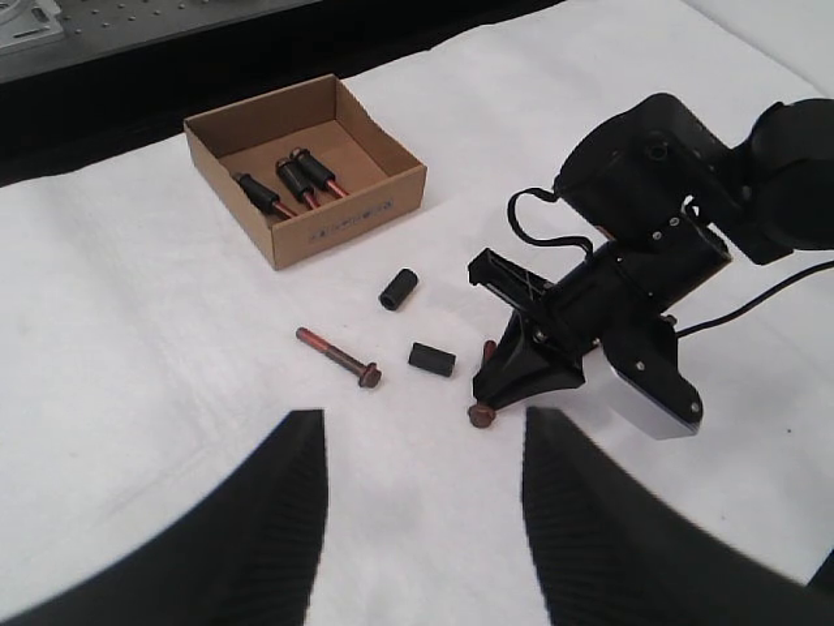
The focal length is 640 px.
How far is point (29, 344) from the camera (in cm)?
46.5
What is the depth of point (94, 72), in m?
0.586
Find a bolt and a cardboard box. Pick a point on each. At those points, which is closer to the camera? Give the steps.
Bolt: pixel (369, 377), depth ≈ 47.0 cm
Cardboard box: pixel (241, 137), depth ≈ 60.0 cm
Compare the depths: 47.0 < 60.0
Closer to the camera: bolt
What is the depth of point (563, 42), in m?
0.806
